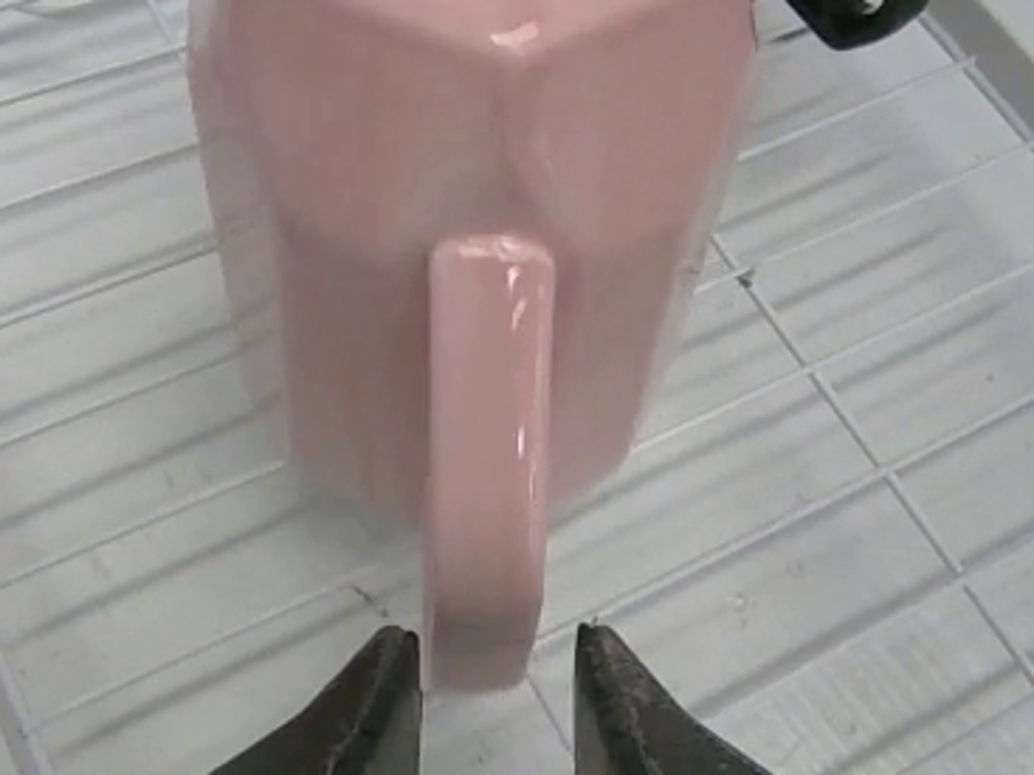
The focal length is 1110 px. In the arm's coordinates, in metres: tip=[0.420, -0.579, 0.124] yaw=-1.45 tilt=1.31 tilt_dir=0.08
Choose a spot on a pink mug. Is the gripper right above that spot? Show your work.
Pink mug: pixel (474, 38)
Spot straight below the gripper: (503, 649)
Gap right in the image: about -0.010 m
Gap up in the image: about 0.049 m
Image right, in the arm's axes = (cos(yaw), sin(yaw)) = (cos(-1.45), sin(-1.45)) = (0.121, -0.993)
Image up, in the arm's axes = (-sin(yaw), cos(yaw)) = (0.993, 0.121)
Move = gap right * image right + gap up * image up = -0.010 * (0.121, -0.993) + 0.049 * (0.993, 0.121) = (0.047, 0.016) m
Goal = tip + move = (0.420, -0.579) + (0.047, 0.016) = (0.467, -0.563) m
Distance to move = sqrt(0.047^2 + 0.016^2) = 0.050 m
Lined up (within 0.02 m)? 0.050 >= 0.02, so no
